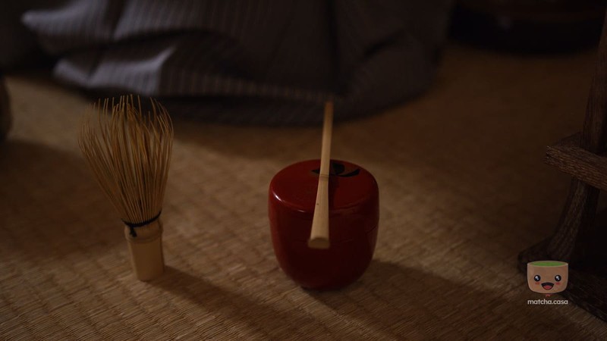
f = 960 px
**What's the depth of the black thread binding on whisk at (140, 224) in this frame?**
24 inches

**How far back from the lens is the bamboo tea scoop at (323, 186)?**
23 inches

**The surface at (65, 179) or the bamboo matcha whisk at (133, 171): which one is farther away from the camera?**
The surface at (65, 179)

**Along the viewing direction, how far away is the surface at (240, 290)?**
25 inches

**In the actual world, the bamboo tea scoop at (323, 186) is how far from the red lacquer tea caddy at (341, 223)?**
1 inch

**Work out how far the surface at (49, 246) is from the camera's viewpoint.**
26 inches

